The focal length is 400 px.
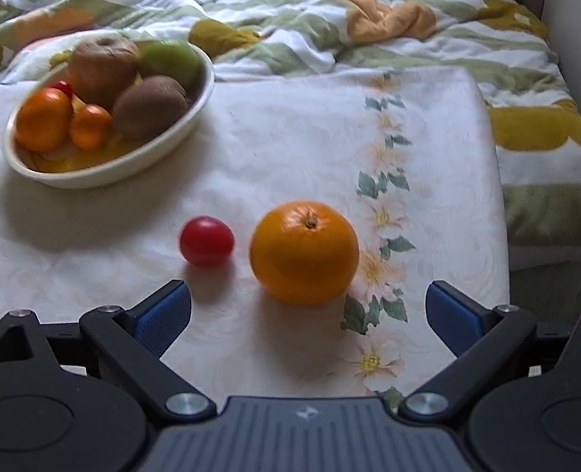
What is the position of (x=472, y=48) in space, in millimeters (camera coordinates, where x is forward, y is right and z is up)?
(700, 367, 371)

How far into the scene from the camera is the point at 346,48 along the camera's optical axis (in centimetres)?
72.7

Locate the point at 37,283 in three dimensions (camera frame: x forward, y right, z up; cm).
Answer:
(23.6, -17.0, -3.6)

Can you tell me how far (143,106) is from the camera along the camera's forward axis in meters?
0.279

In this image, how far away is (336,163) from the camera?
0.948ft

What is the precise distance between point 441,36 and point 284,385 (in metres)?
0.785

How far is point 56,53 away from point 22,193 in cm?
61.7

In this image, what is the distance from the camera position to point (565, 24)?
2.698 ft

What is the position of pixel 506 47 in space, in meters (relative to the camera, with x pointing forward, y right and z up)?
(0.693, 0.449, 0.379)

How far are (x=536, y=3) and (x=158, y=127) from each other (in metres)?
1.280

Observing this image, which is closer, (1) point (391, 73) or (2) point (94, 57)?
(2) point (94, 57)

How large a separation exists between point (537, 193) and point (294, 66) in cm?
41.6

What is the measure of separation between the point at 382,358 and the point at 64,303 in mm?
193

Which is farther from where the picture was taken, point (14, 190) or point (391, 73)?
point (391, 73)

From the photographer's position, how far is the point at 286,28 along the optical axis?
67.2 centimetres

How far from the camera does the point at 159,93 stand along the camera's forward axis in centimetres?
27.9

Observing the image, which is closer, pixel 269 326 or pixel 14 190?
pixel 269 326

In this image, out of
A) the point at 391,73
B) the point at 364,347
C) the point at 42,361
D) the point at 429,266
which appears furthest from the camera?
the point at 391,73

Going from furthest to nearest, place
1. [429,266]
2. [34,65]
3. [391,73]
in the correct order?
[34,65] → [391,73] → [429,266]

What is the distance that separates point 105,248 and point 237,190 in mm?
99

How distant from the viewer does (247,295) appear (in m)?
0.232

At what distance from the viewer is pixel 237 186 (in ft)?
0.918

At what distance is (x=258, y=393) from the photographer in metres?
0.198
